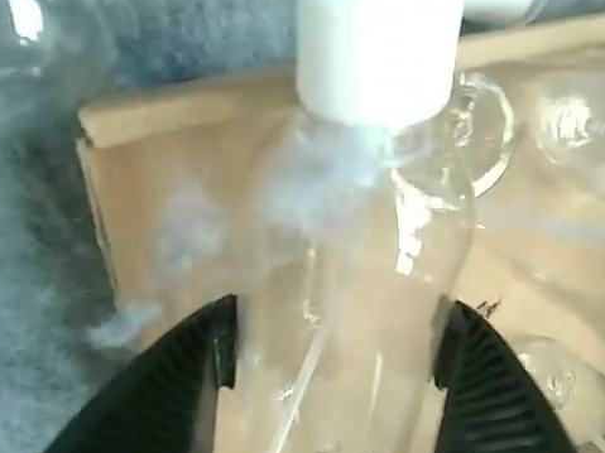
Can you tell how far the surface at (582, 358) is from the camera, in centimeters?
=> 18.8 cm
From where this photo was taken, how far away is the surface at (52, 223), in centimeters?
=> 13.8 cm
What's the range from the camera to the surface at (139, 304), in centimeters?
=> 14.9 cm
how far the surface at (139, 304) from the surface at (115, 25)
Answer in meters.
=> 0.069 m
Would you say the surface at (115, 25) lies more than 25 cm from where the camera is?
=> no
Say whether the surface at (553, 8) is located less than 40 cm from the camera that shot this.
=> yes
